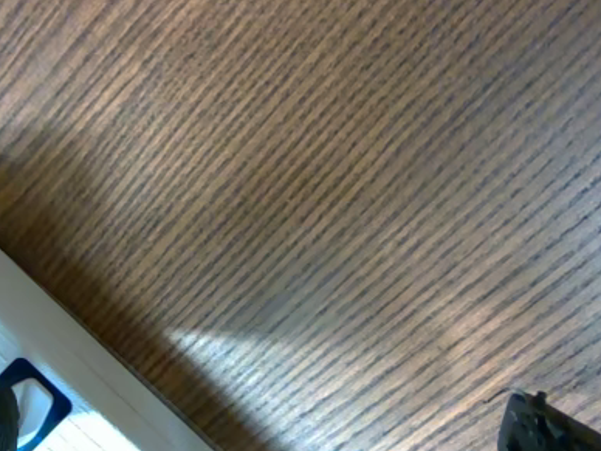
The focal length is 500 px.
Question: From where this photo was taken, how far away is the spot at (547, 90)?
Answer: 99 millimeters.

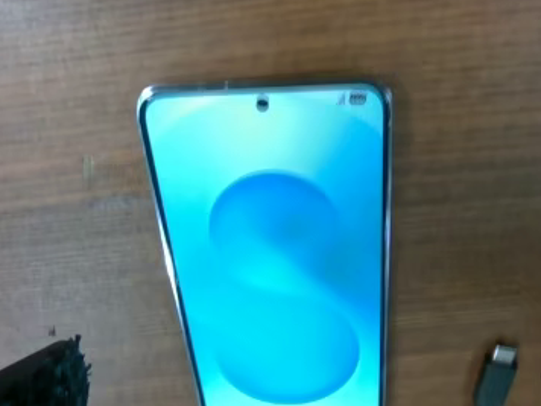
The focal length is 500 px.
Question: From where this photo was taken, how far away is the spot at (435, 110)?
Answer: 143 millimeters.

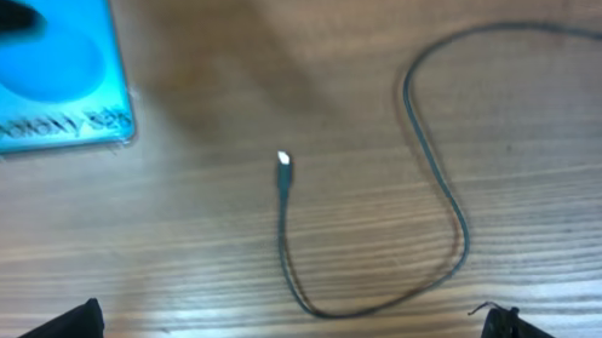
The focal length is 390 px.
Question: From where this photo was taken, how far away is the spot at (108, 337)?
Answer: 405 millimeters.

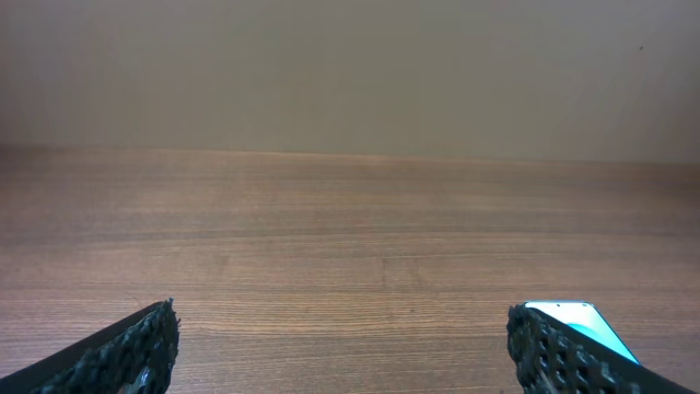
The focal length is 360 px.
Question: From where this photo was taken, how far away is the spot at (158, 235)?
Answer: 402 millimeters.

